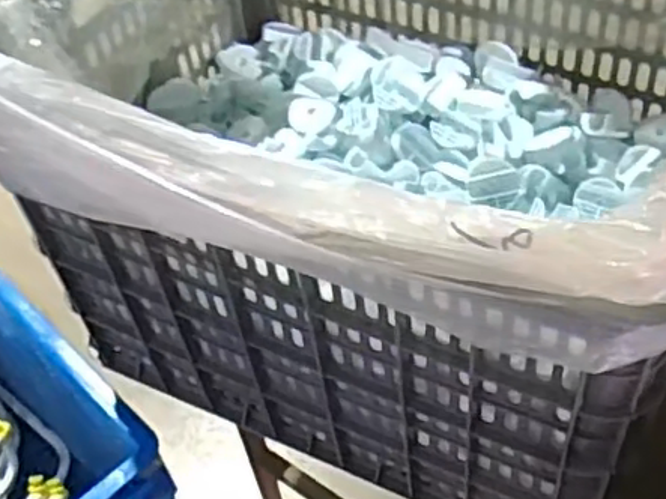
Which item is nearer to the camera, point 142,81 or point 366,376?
point 366,376

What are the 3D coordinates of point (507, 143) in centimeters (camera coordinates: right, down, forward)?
(17.0, -10.2, 83.5)

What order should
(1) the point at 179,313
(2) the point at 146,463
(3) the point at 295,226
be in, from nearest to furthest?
1. (3) the point at 295,226
2. (1) the point at 179,313
3. (2) the point at 146,463

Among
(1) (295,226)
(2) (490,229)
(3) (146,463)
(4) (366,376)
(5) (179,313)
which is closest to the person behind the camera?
(2) (490,229)

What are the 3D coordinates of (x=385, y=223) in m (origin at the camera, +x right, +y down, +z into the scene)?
(0.033, -0.015, 0.519)

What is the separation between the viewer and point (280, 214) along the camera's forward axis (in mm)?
551

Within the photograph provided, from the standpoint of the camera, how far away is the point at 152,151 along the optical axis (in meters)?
0.61

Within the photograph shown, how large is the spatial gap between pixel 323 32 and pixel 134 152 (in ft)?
1.55

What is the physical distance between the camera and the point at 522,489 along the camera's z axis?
732 millimetres

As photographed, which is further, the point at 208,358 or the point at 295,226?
the point at 208,358

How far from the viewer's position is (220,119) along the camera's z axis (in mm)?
1004

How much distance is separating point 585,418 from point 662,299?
160 millimetres

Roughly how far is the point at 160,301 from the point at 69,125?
232mm

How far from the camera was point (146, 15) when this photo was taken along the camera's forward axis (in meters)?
0.92

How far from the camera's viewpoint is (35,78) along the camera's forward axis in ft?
2.29

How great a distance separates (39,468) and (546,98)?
3.860 ft

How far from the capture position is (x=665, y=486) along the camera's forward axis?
971mm

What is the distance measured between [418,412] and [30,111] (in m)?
0.37

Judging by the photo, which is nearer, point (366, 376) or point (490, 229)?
point (490, 229)

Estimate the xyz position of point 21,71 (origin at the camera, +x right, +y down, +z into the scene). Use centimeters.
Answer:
(-23.2, -13.3, 70.1)

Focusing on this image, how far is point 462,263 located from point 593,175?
348mm

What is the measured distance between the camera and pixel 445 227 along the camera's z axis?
50.7cm

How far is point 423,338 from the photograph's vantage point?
2.065 ft
